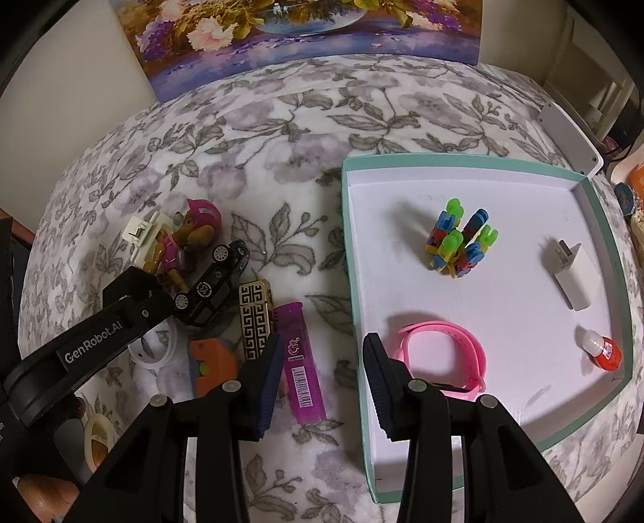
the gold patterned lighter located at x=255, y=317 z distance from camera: 15.5 cm
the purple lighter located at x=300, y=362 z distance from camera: 14.7 cm
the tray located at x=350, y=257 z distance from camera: 14.7 cm
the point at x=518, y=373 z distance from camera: 12.8 cm
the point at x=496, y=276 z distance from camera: 15.1 cm
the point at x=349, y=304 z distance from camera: 16.5 cm
